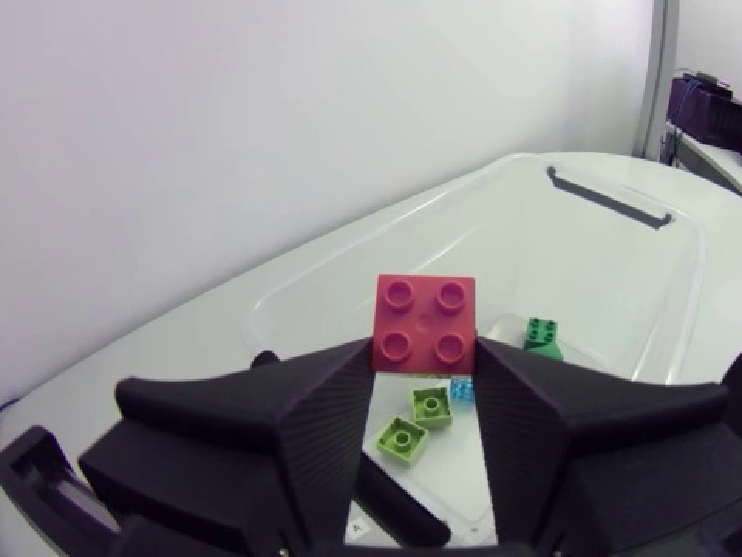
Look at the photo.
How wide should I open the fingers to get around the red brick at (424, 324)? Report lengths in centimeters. 3.0 centimeters
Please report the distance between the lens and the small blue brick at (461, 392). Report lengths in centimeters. 29.7 centimeters
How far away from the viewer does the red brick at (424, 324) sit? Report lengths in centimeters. 10.4 centimeters
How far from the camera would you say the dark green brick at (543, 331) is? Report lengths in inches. 13.2 inches
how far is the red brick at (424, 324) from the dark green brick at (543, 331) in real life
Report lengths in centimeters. 26.9 centimeters
